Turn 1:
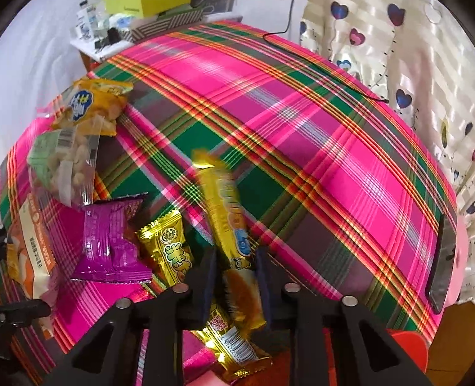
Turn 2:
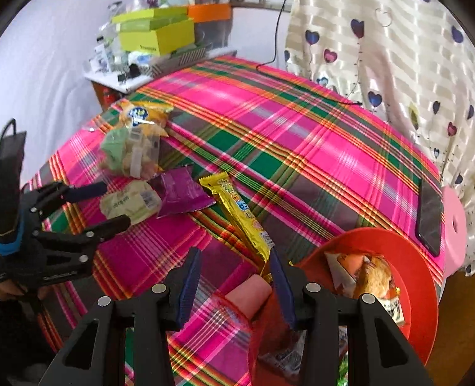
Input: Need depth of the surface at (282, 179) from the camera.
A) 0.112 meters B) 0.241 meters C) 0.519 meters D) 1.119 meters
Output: B
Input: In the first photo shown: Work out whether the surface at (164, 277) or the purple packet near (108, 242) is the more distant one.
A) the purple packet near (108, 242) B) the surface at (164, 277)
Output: B
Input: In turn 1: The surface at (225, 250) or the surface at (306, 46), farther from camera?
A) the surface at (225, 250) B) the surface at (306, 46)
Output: B
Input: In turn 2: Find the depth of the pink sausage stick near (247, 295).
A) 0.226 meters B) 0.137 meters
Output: B
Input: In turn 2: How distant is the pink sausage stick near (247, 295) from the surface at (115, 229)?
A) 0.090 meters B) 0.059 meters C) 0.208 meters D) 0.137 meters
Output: D
